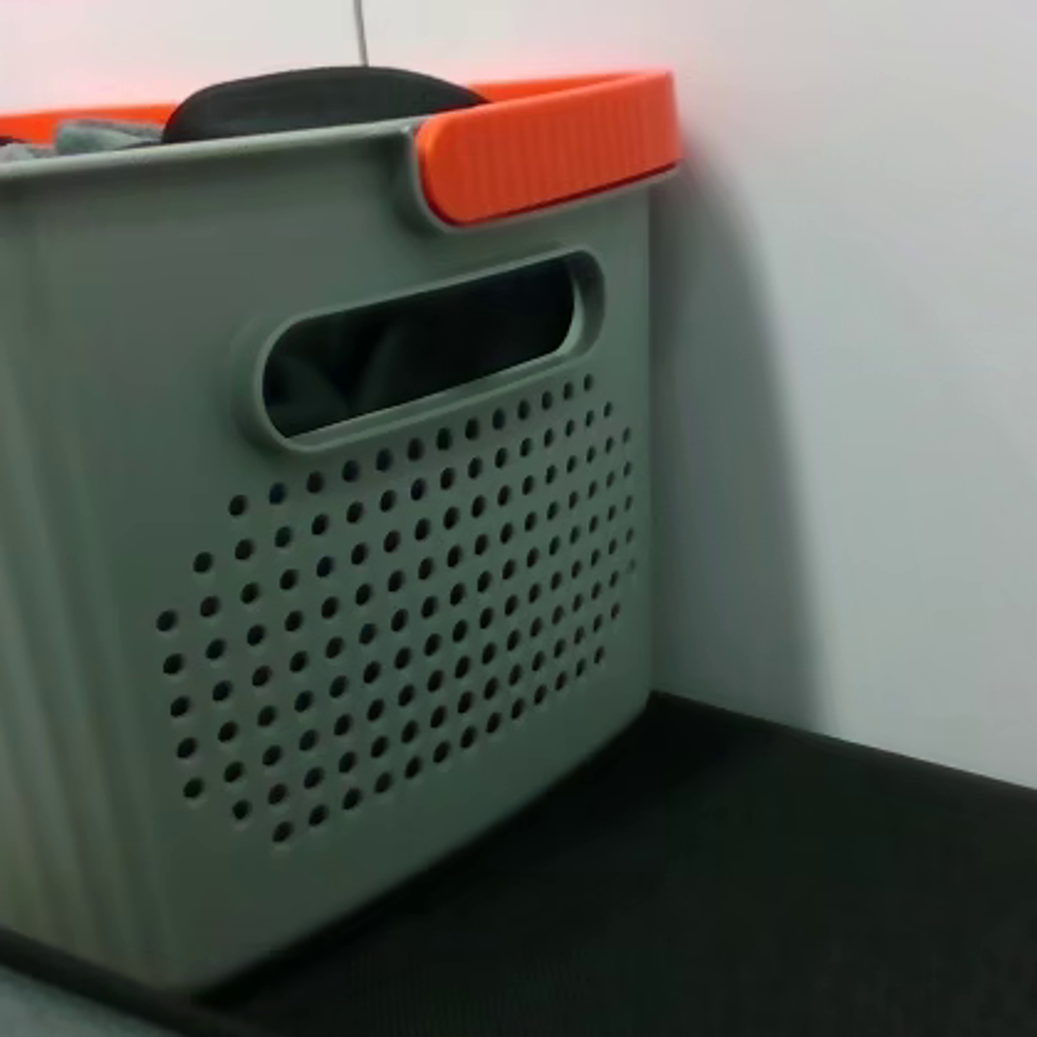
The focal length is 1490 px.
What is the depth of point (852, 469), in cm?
41.2
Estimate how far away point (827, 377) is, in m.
0.408
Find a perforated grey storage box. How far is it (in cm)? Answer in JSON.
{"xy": [137, 674], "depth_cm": 30.7}
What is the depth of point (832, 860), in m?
0.387
